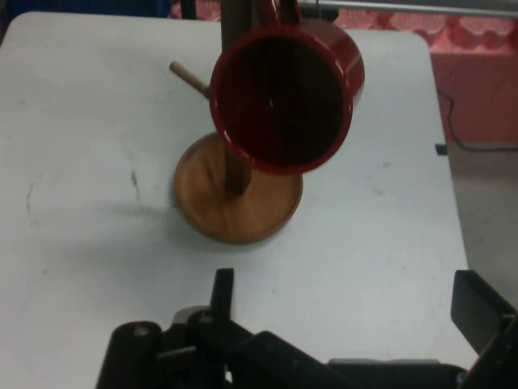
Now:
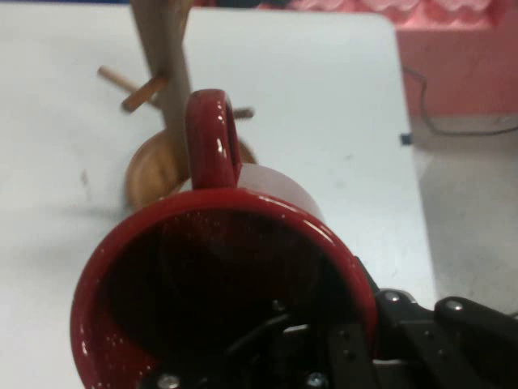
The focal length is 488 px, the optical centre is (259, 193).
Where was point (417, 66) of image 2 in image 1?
[440, 89]
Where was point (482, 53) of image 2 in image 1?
[505, 78]
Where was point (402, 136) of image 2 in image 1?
[438, 146]
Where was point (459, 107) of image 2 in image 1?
[480, 131]
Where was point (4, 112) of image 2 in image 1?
[57, 115]
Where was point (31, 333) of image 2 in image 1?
[83, 323]
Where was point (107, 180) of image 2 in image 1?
[155, 181]
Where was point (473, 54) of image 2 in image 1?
[495, 79]
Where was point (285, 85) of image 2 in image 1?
hidden
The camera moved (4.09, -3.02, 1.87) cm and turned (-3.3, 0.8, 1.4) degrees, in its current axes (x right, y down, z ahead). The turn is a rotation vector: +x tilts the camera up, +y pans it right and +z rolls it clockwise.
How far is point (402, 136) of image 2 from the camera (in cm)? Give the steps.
In image 1: (438, 146)
Lens distortion: small
Corrected for the turn = (438, 146) rotated by (3.3, -0.8, -1.4) degrees = (430, 113)
Parallax in x = 430 - 402 = 28 px
Pixels from centre = 430 - 259 = 171 px
Depth = (focal length × move right - pixels from centre × move ahead) / parallax = (488 × 4.09 - 171 × 1.87) / 28 = (1995.92 - 319.77) / 28 = 1676.15 / 28 = 59.9 cm
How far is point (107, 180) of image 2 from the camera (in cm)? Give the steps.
In image 1: (155, 181)
Lens distortion: small
Corrected for the turn = (155, 181) rotated by (3.3, -0.8, -1.4) degrees = (147, 155)
Parallax in x = 147 - 107 = 40 px
Pixels from centre = 147 - 259 = -112 px
Depth = (focal length × move right - pixels from centre × move ahead) / parallax = (488 × 4.09 - (-112) × 1.87) / 40 = (1995.92 - (-209.44)) / 40 = 2205.36 / 40 = 55.1 cm
